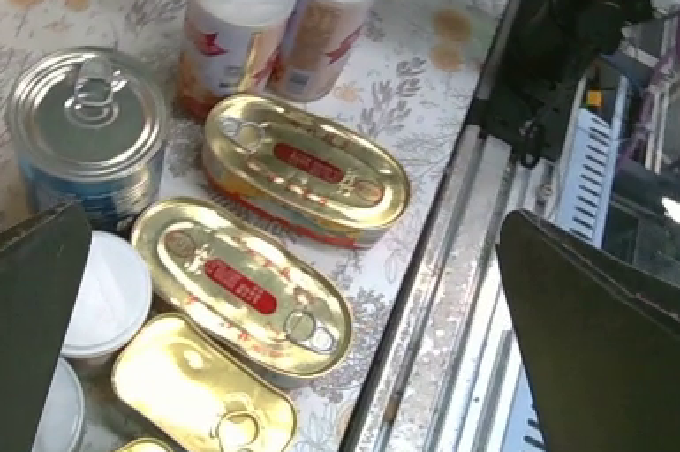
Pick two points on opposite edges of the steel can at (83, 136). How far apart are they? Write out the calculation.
True span ≈ 7.9 cm
Edge pixels: (7, 127), (163, 146)
Span in the image = √((163 − 7)² + (146 − 127)²) = 157 px
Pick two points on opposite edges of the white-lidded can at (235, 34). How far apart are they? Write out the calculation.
True span ≈ 6.1 cm
Edge pixels: (184, 28), (280, 41)
Span in the image = √((280 − 184)² + (41 − 28)²) = 97 px
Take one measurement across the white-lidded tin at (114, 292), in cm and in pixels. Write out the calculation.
True span ≈ 6.5 cm
Edge pixels: (95, 367), (128, 244)
Span in the image = √((128 − 95)² + (367 − 244)²) = 127 px
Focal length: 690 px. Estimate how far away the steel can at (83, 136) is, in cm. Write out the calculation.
Depth = focal length × true span ÷ span in the image = 690 × 7.9 ÷ 157 = 34.7 cm
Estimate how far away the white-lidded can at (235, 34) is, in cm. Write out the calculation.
Depth = focal length × true span ÷ span in the image = 690 × 6.1 ÷ 97 = 43.4 cm
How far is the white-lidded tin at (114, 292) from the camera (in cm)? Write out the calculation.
Depth = focal length × true span ÷ span in the image = 690 × 6.5 ÷ 127 = 35.3 cm
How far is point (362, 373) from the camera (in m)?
0.442
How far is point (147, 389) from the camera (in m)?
0.359
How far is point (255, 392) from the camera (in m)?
0.374
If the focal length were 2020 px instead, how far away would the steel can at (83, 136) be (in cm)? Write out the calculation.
Depth = focal length × true span ÷ span in the image = 2020 × 7.9 ÷ 157 = 101.6 cm
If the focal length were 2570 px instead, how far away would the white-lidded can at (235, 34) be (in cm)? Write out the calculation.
Depth = focal length × true span ÷ span in the image = 2570 × 6.1 ÷ 97 = 161.6 cm
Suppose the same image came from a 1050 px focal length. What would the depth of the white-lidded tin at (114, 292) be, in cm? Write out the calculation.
Depth = focal length × true span ÷ span in the image = 1050 × 6.5 ÷ 127 = 53.7 cm
